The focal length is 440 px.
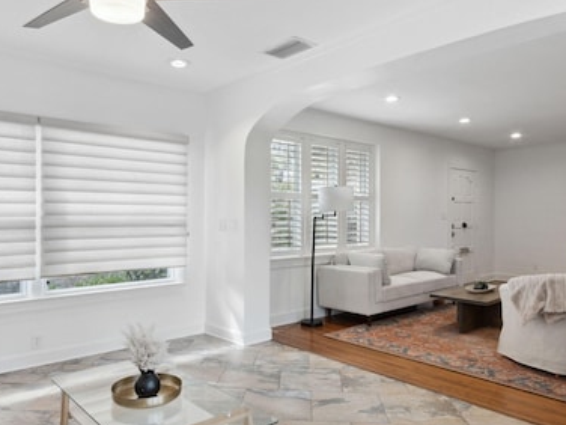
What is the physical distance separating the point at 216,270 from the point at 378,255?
2.05 m

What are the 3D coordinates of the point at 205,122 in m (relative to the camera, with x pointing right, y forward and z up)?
(-0.86, 4.86, 0.98)

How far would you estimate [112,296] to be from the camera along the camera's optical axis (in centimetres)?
415

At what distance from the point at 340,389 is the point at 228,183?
2313 mm

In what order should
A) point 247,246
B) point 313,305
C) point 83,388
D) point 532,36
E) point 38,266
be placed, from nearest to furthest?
point 83,388 → point 532,36 → point 38,266 → point 247,246 → point 313,305

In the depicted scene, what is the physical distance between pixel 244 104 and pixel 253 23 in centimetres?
128

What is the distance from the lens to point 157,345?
2.01 m

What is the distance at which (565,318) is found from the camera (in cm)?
350

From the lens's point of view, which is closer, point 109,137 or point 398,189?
point 109,137

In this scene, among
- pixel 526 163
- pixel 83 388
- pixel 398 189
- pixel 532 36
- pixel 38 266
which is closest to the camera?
pixel 83 388

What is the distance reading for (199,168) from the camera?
4816 millimetres

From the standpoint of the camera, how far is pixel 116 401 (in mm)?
1961

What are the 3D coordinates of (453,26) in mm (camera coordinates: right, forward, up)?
(1044, 2811, 1139)

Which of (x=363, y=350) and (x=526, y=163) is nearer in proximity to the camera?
(x=363, y=350)

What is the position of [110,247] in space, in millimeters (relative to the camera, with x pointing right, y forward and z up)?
(-1624, 4103, -335)

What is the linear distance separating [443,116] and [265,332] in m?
3.78

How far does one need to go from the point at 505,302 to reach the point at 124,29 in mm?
3764

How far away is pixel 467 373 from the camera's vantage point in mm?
3662

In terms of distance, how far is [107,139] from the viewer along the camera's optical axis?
412cm

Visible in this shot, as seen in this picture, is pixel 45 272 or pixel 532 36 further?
pixel 45 272

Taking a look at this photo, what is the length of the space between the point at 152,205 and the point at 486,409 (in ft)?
10.9

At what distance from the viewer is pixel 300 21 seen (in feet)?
10.2

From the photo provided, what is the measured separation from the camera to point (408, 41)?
304 centimetres
